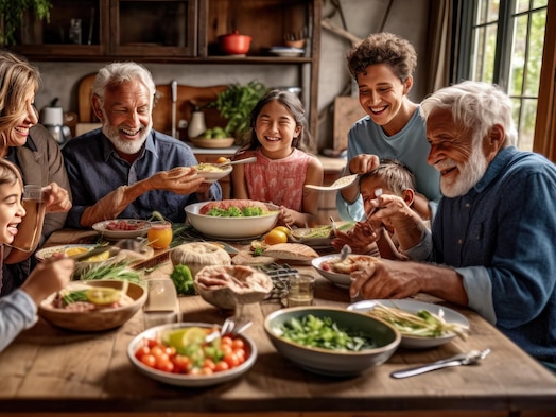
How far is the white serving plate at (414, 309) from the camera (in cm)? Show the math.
Edges: (348, 306), (469, 329)
Real size: about 32.9 cm
Apparent size = sqrt((469 - 348)^2 + (329 - 306)^2) = 123 px
Focal length: about 620 px
Depth = focal length * real size / apparent size = 620 * 32.9 / 123 = 165.8 cm
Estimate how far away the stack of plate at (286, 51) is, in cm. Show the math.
Edges: (268, 50), (303, 53)
Real size: about 28.5 cm
Apparent size = sqrt((303 - 268)^2 + (53 - 50)^2) = 35 px
Depth = focal length * real size / apparent size = 620 * 28.5 / 35 = 504.9 cm
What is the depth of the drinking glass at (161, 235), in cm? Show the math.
Edges: (160, 221), (160, 250)
Real size: about 10.7 cm
Apparent size = 250 - 221 = 29 px
Depth = focal length * real size / apparent size = 620 * 10.7 / 29 = 228.8 cm
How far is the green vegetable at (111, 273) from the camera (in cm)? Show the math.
Edges: (81, 275), (144, 278)
Real size: about 19.4 cm
Apparent size = sqrt((144 - 81)^2 + (278 - 275)^2) = 63 px
Depth = focal length * real size / apparent size = 620 * 19.4 / 63 = 190.9 cm
